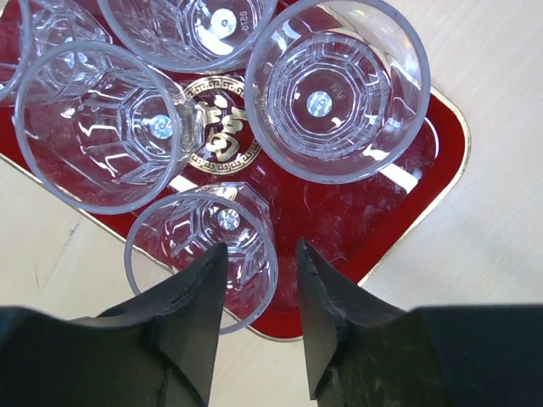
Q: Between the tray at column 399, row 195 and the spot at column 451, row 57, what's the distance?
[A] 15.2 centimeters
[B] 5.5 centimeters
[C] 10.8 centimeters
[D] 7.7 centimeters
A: D
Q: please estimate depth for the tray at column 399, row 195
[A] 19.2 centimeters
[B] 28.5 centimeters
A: A
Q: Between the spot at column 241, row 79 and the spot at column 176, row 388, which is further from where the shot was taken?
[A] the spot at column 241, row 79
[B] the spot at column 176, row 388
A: A
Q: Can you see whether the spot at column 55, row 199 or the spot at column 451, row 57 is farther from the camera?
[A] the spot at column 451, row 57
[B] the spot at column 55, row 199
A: B
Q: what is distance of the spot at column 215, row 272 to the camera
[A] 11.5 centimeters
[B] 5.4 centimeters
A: A
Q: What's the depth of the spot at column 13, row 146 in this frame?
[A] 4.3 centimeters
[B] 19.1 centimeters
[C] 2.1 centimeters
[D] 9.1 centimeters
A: B
